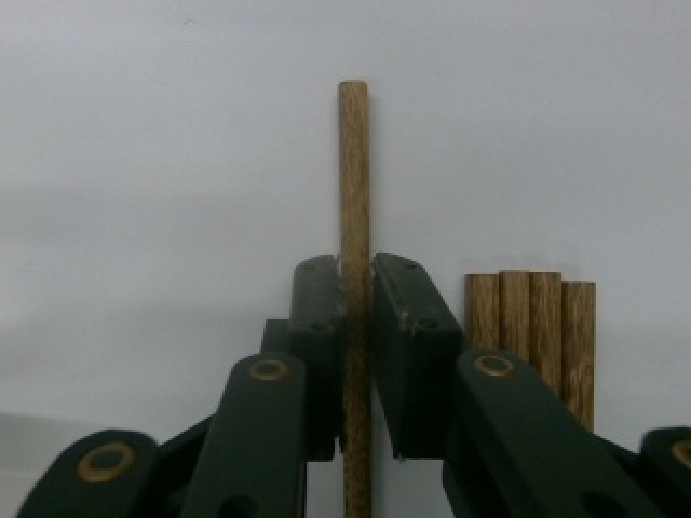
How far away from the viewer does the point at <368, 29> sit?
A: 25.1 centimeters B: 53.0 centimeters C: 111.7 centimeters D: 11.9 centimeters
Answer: D
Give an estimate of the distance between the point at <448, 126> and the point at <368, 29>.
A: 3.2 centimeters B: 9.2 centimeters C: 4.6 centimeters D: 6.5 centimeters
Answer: A
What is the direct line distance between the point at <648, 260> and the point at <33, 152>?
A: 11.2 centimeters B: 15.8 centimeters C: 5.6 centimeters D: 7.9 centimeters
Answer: B
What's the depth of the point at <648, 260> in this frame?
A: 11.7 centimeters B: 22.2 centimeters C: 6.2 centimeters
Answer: A
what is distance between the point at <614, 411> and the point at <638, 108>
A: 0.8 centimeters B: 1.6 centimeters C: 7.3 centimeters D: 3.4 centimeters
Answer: C
